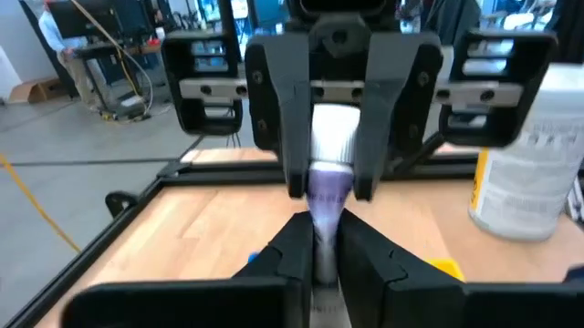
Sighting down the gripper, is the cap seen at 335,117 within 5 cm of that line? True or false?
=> true
